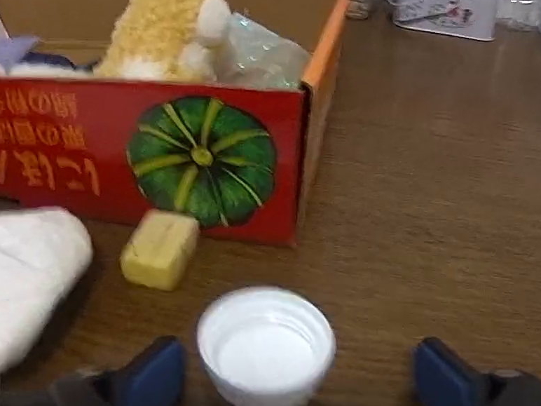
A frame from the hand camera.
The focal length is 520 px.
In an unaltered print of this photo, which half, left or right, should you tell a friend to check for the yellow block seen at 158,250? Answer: Left
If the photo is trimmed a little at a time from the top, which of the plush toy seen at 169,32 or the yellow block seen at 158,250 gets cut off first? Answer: The plush toy
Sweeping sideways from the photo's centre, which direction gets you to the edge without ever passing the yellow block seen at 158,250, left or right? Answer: Right
